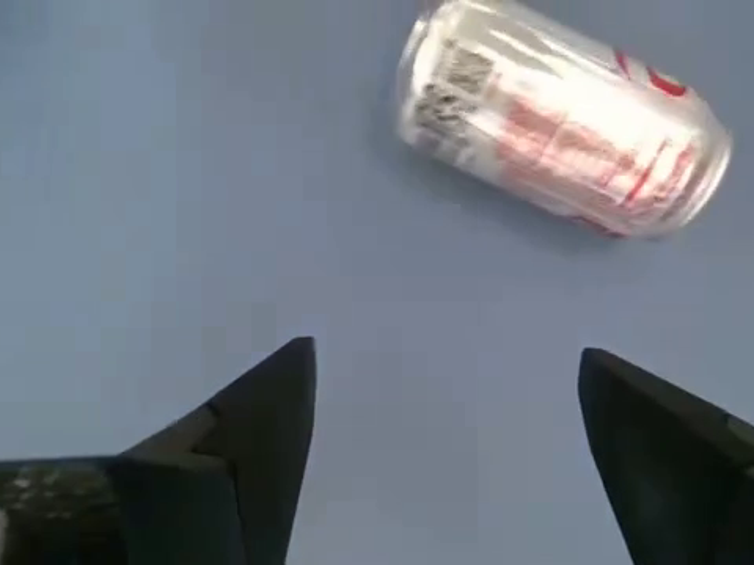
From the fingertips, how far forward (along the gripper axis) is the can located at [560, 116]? Approx. 93 millimeters
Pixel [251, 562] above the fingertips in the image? No
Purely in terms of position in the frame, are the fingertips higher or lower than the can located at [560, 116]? Lower
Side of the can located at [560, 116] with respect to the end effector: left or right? Right
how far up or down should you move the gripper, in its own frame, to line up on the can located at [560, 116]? 49 millimeters up
